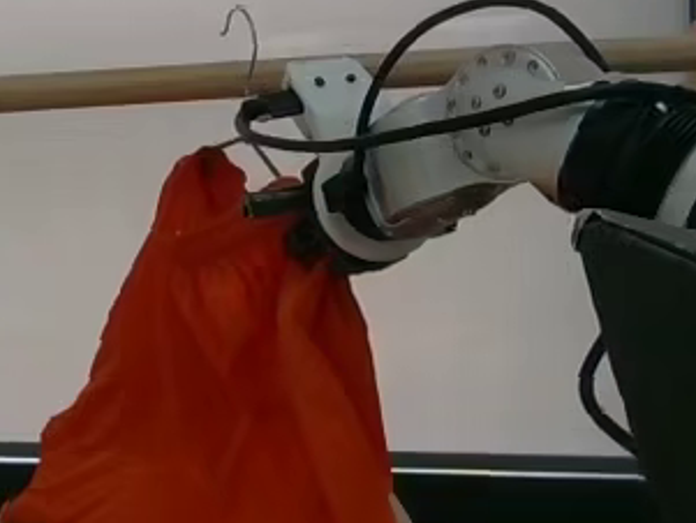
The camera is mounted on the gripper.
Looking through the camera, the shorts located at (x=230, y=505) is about 58.7 centimeters away.
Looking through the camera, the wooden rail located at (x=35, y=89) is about 68.2 centimeters away.
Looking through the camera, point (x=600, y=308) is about 11.1 centimeters away.
